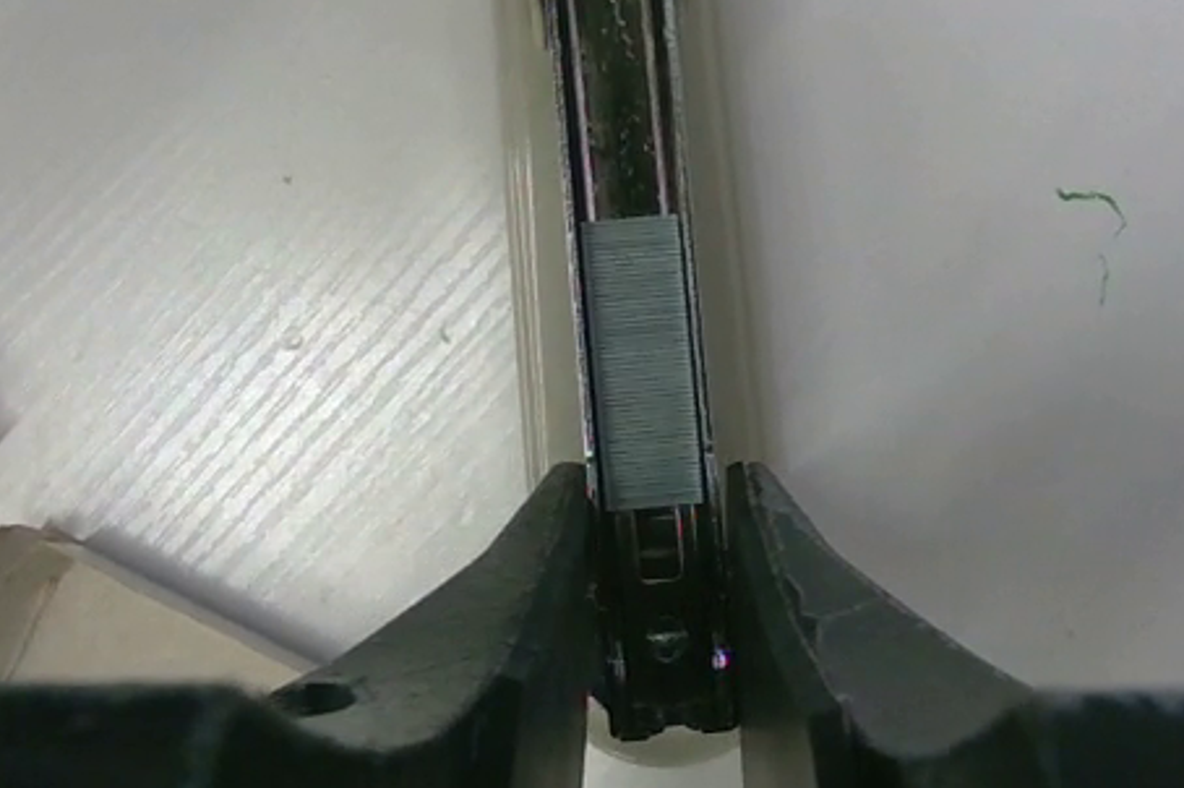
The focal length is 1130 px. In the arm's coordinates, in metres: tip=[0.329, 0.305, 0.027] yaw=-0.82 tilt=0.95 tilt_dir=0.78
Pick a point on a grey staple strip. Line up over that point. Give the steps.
Grey staple strip: pixel (627, 249)
Where the gripper would land: (660, 483)
Offset right in the image ≈ -0.004 m
Offset up in the image ≈ 0.028 m
Image right, in the arm's axes = (cos(yaw), sin(yaw)) = (cos(-0.82), sin(-0.82)) = (0.682, -0.731)
Image up, in the arm's axes = (-sin(yaw), cos(yaw)) = (0.731, 0.682)
Move = offset right × image right + offset up × image up = -0.004 × (0.682, -0.731) + 0.028 × (0.731, 0.682) = (0.018, 0.022) m
Target = tip + move = (0.329, 0.305) + (0.018, 0.022) = (0.347, 0.327) m
Length of the move = √(0.018² + 0.022²) = 0.028 m
Lined up before moving (within 0.02 m)? 0.028 ≥ 0.02, so no
